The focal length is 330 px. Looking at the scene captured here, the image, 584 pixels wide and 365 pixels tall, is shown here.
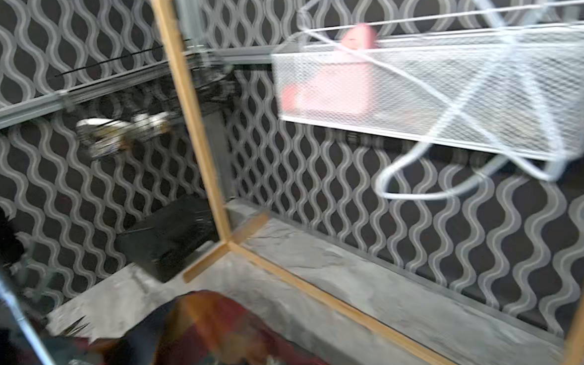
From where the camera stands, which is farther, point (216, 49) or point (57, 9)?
point (216, 49)

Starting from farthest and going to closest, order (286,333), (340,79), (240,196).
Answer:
(240,196), (286,333), (340,79)

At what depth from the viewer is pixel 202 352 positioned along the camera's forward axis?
0.366m

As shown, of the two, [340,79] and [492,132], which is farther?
[340,79]

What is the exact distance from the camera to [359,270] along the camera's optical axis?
69.3 centimetres

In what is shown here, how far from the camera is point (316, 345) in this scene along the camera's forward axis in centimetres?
55.0

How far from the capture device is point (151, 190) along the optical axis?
86.0cm

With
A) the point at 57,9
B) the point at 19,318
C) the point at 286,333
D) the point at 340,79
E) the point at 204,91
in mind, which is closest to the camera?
the point at 19,318

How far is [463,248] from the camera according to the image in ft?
2.061

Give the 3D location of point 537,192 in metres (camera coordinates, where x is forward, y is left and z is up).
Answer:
(0.536, -0.352, -0.015)

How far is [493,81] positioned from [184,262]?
0.648 meters

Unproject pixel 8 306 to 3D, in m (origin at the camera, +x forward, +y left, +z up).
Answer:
(0.208, 0.200, -0.081)

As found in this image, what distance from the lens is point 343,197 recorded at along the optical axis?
2.480 ft

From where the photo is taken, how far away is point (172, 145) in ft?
2.895

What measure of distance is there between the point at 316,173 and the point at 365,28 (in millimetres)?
336

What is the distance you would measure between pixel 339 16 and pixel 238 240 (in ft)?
1.628

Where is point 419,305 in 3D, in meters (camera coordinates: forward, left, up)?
(0.608, -0.217, -0.201)

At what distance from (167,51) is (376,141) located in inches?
16.59

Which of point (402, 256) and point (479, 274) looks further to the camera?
point (402, 256)

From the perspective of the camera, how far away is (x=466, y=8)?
50.3 cm

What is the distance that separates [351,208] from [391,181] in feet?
0.377

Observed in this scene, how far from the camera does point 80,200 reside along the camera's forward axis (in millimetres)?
724

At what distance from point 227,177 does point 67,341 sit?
2.475 feet
